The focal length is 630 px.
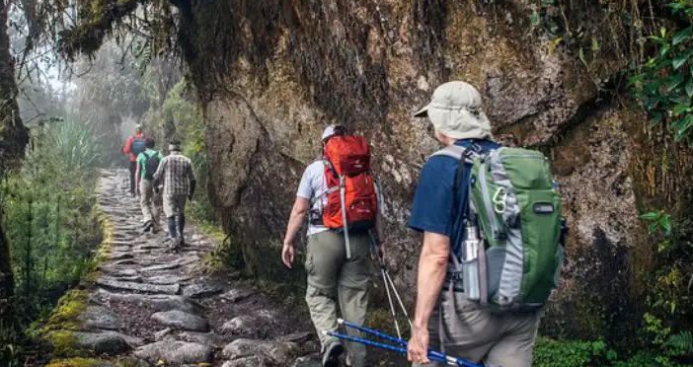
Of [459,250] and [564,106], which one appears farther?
[564,106]

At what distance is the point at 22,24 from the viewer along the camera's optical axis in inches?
444

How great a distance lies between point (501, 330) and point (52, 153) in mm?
19440

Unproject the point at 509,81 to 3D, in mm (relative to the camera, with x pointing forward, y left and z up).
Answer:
(4854, -1239, 776)

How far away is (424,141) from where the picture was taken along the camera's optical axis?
557 centimetres

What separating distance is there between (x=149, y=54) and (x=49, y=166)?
7.38 metres

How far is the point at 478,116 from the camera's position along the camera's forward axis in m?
3.03

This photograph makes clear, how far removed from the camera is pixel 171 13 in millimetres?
9005

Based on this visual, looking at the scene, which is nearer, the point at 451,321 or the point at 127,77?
the point at 451,321

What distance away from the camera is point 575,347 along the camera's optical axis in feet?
14.8

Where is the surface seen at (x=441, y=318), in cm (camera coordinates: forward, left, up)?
(290, -43, -61)

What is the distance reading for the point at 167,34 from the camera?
9036 mm

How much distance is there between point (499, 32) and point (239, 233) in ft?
16.7

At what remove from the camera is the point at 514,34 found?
4777 millimetres

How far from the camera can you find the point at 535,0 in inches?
180

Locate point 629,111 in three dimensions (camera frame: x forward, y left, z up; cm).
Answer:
(443, -194, 49)

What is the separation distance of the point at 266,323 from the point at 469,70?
12.1 feet

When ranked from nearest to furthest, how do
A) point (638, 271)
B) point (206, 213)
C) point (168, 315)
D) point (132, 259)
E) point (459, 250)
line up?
point (459, 250) → point (638, 271) → point (168, 315) → point (132, 259) → point (206, 213)

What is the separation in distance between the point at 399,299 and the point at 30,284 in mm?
4499

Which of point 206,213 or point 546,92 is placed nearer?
point 546,92

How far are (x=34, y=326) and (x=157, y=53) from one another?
460cm

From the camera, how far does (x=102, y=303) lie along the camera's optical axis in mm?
7150

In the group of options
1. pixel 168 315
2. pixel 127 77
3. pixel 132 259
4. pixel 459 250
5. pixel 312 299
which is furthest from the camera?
pixel 127 77
